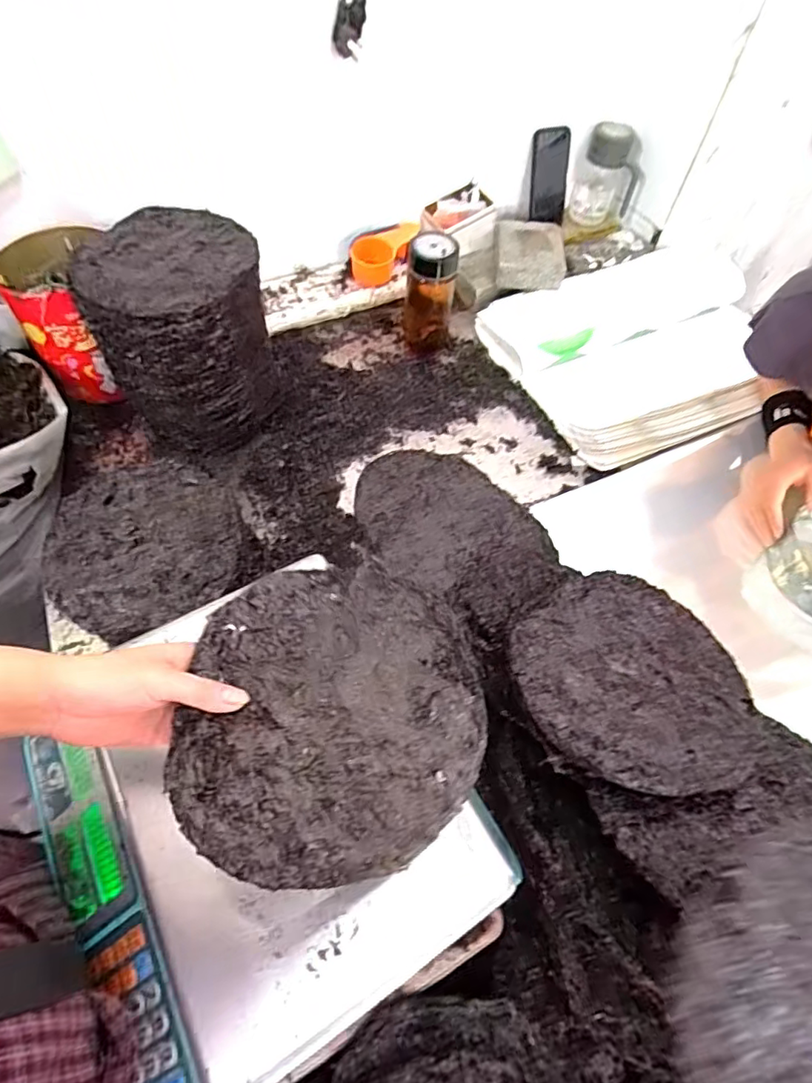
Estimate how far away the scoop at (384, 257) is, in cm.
97.7
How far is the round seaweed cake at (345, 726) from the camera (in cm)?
34.3
